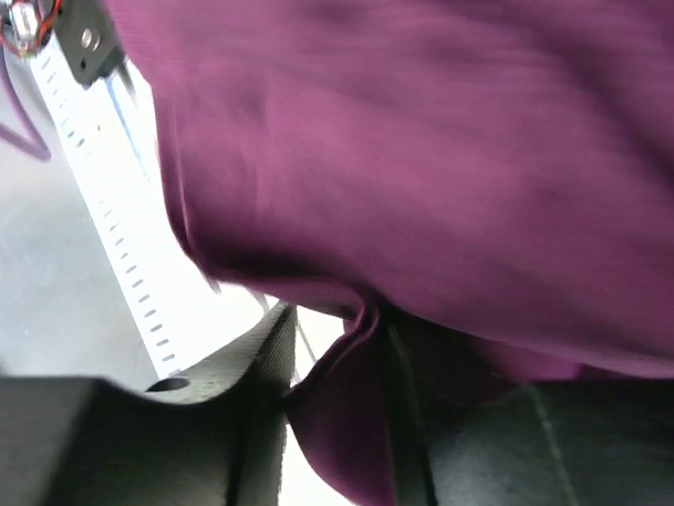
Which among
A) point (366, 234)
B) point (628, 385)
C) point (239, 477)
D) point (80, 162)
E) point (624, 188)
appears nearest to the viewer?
point (628, 385)

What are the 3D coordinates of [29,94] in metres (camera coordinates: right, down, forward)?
(-0.241, -0.124, 0.331)

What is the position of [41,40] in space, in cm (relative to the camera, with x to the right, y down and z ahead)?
(-21.4, -15.4, 30.6)

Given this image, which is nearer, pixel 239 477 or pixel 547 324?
pixel 239 477

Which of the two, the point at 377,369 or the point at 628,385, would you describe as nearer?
the point at 628,385

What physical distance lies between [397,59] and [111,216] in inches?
9.78

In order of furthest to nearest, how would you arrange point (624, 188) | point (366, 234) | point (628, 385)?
point (366, 234)
point (624, 188)
point (628, 385)

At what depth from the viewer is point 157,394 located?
0.071 metres

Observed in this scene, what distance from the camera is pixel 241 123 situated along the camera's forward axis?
158 mm

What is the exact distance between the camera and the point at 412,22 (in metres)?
0.135

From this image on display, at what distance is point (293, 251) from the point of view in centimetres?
15.1

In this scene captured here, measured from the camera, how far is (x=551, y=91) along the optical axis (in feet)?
0.396

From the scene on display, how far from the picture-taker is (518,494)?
45 mm

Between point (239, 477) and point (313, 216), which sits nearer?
point (239, 477)

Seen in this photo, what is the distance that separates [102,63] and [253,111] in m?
0.181

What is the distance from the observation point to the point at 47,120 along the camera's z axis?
0.325m

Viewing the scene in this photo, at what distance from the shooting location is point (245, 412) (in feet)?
0.252

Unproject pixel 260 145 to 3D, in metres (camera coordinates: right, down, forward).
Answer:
(-0.028, -0.039, 0.155)

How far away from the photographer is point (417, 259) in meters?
0.132

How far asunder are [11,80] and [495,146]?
39.2cm

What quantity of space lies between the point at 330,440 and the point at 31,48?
0.361 m

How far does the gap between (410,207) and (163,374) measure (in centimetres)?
24.4

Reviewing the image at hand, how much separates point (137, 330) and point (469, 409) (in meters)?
0.304
